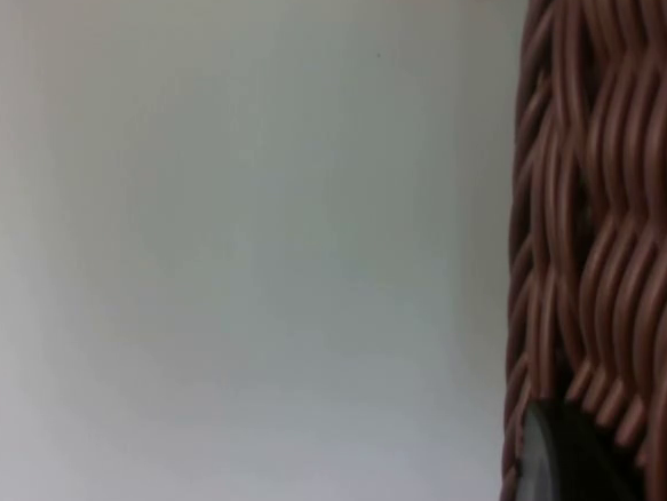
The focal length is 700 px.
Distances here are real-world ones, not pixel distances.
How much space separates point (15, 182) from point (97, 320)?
56 millimetres

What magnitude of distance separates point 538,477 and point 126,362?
0.597 ft

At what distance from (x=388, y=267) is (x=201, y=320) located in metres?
0.08

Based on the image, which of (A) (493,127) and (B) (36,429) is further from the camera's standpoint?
(A) (493,127)

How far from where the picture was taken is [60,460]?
25.5 centimetres

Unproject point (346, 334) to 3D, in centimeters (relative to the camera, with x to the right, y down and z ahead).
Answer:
(0.5, 3.5, 29.0)

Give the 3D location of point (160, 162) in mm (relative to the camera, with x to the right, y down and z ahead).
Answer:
(-64, -32, 258)

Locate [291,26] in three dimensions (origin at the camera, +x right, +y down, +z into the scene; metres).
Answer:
(-0.016, -0.086, 0.271)

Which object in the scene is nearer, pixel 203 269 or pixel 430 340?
pixel 203 269

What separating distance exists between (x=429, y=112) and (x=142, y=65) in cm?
11.7

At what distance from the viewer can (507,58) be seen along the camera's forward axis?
305 mm

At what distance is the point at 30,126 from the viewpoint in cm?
24.2

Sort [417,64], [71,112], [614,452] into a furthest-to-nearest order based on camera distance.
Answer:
1. [417,64]
2. [71,112]
3. [614,452]

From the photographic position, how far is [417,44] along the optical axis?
11.41 inches

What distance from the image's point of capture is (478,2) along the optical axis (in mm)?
298

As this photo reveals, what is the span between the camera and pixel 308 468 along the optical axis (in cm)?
28.9

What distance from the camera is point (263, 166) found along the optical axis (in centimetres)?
27.2

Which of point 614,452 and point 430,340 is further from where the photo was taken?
point 430,340

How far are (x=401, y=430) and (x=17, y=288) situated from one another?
0.16 metres

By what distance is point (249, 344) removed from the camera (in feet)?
0.91

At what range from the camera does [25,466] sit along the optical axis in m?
0.25

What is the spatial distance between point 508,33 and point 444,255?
99 mm

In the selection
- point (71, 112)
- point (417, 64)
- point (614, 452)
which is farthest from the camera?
point (417, 64)
